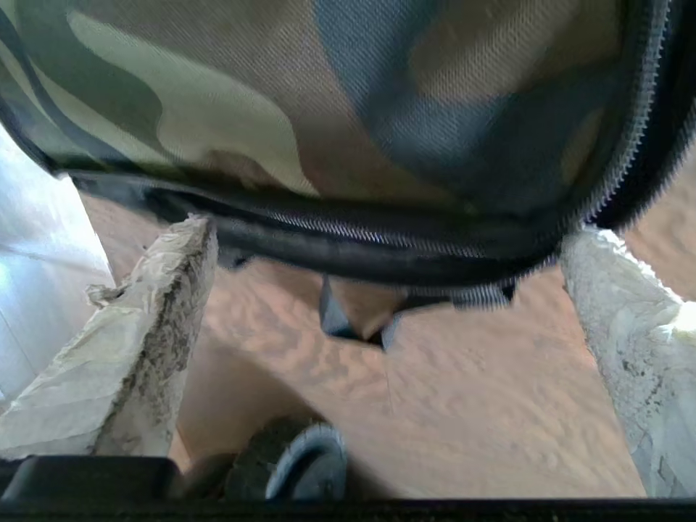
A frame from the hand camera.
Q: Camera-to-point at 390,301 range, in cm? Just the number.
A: 39.0
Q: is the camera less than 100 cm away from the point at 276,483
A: yes
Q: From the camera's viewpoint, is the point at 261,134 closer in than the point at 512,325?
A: yes
